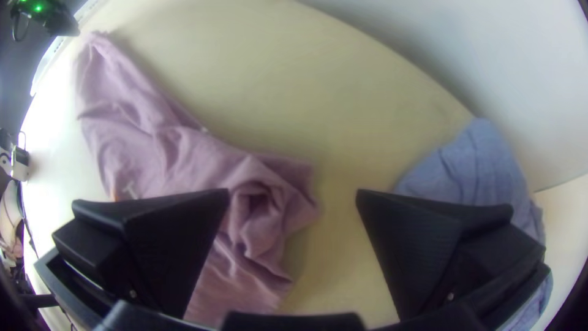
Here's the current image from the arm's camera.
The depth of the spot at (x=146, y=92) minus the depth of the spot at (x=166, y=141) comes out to 3.0 cm.
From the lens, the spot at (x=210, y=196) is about 8.6 cm away.
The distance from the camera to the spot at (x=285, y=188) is 16.4 cm.
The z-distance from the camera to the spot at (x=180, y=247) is 6.1 cm.
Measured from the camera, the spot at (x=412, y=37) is 37.0 cm away.
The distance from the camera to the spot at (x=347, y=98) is 22.1 cm.
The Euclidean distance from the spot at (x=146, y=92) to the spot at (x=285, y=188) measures 21.7 cm.
